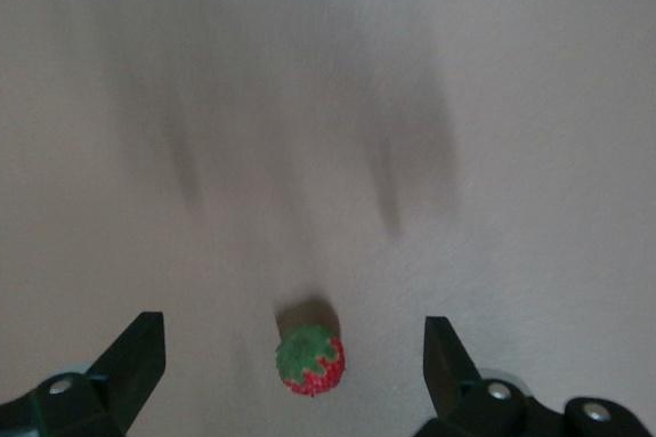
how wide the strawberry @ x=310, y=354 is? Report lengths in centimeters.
3.3
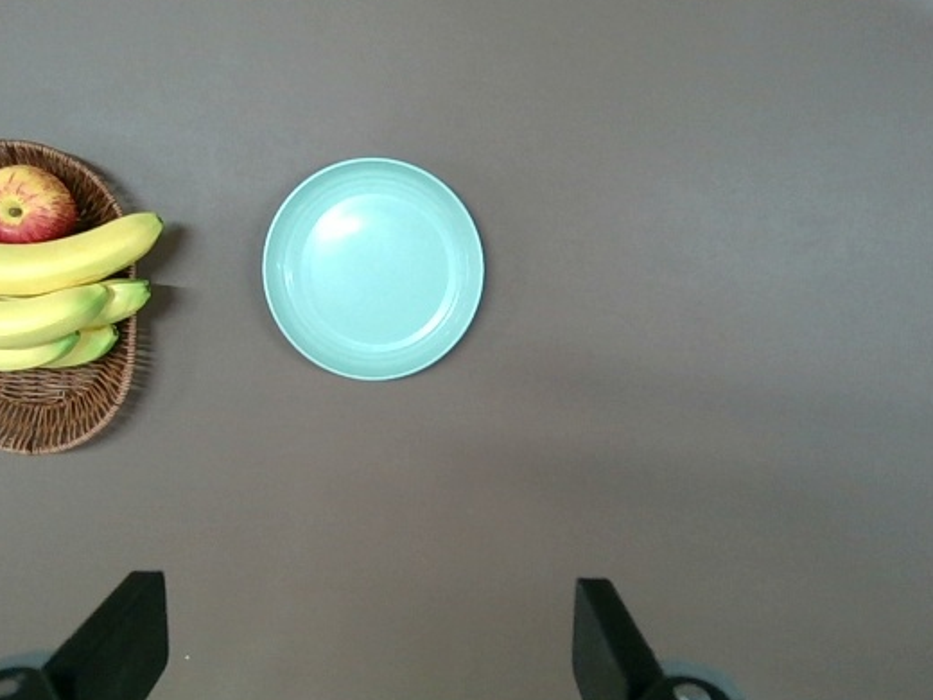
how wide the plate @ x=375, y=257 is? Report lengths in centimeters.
19.9
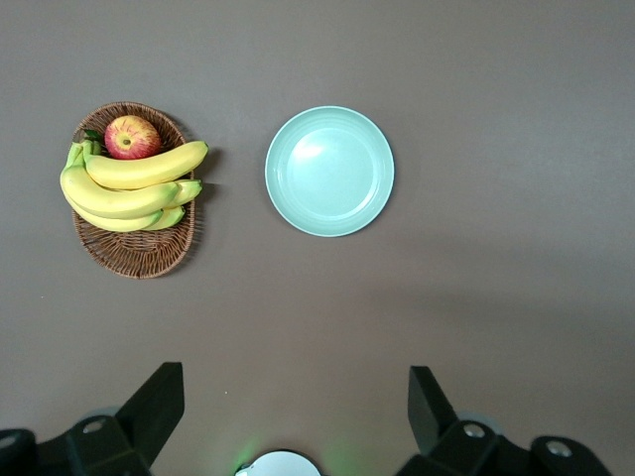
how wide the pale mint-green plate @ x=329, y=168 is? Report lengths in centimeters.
19.9
